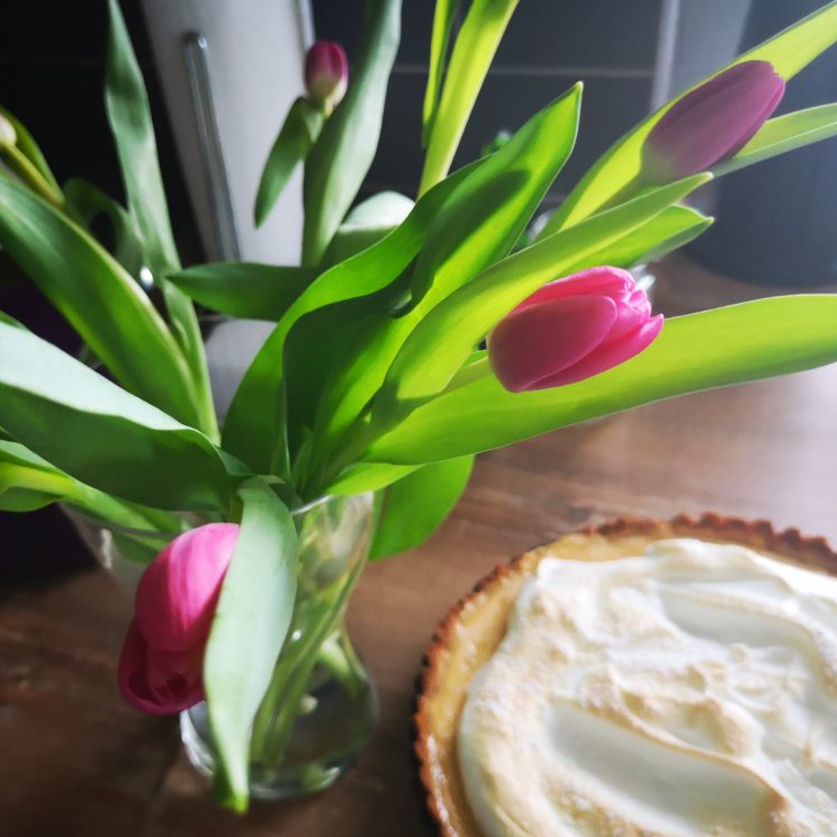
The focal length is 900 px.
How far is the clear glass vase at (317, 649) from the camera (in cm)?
40.7
